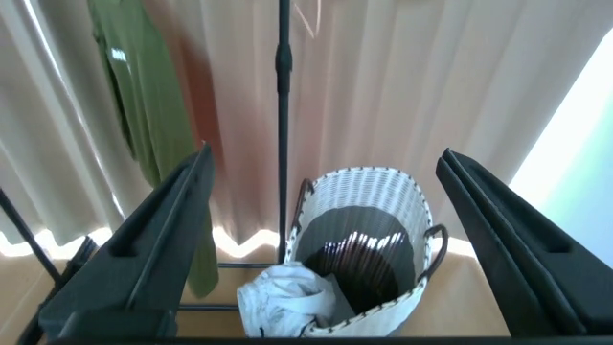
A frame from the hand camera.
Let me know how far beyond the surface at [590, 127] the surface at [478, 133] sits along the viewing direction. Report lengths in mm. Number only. 170
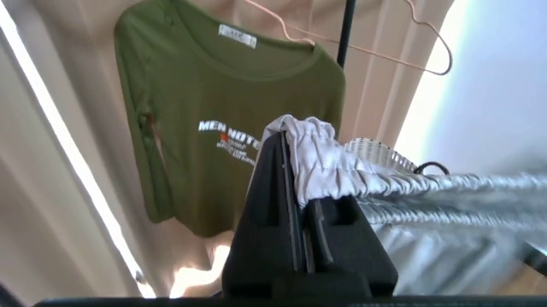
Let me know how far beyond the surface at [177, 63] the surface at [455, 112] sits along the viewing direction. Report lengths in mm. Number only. 773
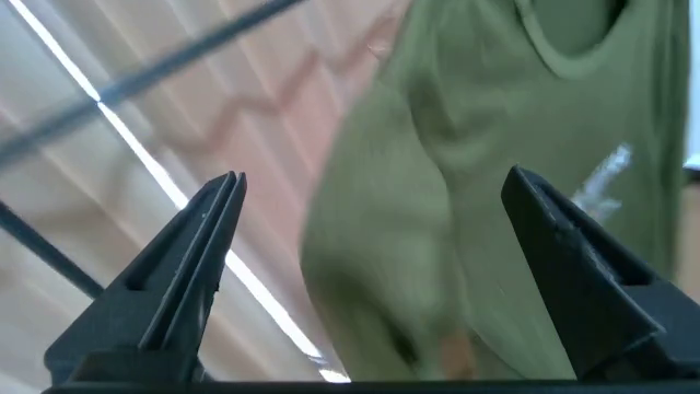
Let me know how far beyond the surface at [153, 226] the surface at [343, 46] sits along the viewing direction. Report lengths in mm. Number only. 123
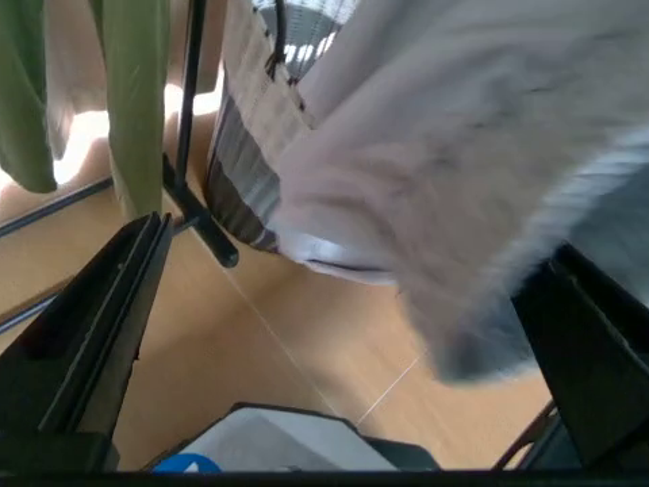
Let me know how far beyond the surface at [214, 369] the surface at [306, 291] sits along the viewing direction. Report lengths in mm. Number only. 124
